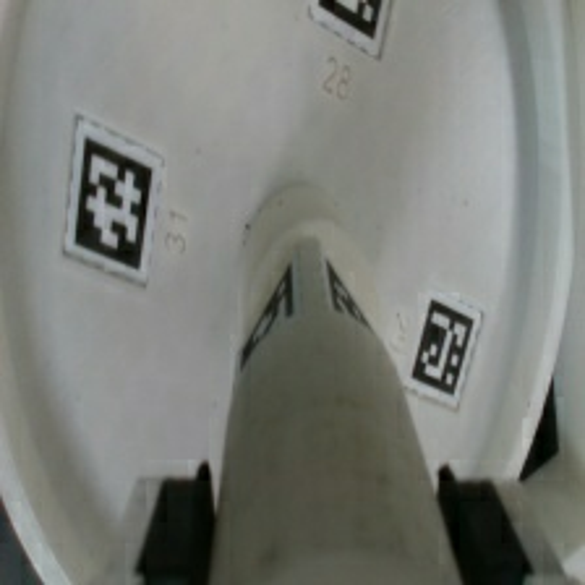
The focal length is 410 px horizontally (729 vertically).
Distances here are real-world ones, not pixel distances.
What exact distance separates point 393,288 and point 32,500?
0.415ft

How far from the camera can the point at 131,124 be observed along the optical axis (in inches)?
4.96

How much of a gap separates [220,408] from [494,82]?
0.117 meters

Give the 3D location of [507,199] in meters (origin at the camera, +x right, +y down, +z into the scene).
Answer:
(0.079, -0.018, 0.154)

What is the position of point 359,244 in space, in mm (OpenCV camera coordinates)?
(22, -9, 147)

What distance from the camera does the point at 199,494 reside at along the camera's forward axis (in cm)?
7.9

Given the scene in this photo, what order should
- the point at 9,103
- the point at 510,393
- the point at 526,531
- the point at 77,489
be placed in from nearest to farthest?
the point at 526,531, the point at 9,103, the point at 77,489, the point at 510,393

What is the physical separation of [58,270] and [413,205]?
119mm

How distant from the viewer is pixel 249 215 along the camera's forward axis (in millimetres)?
138

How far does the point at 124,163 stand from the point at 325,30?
0.067m

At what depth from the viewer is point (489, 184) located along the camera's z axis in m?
0.152

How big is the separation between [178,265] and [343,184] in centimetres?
5.8

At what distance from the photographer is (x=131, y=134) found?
127mm

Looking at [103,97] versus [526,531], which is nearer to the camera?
[526,531]

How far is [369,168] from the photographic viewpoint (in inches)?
5.64

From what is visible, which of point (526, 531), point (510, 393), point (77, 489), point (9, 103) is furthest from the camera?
point (510, 393)

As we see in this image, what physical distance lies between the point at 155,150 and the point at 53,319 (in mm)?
45

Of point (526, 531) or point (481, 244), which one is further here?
point (481, 244)

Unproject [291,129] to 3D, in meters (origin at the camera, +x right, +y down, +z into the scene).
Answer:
(-0.002, -0.029, 0.136)

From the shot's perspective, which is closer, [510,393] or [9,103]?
[9,103]

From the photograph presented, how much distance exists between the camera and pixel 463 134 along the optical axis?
147mm

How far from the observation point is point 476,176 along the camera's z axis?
151 mm

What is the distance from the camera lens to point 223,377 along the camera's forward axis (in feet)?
0.480
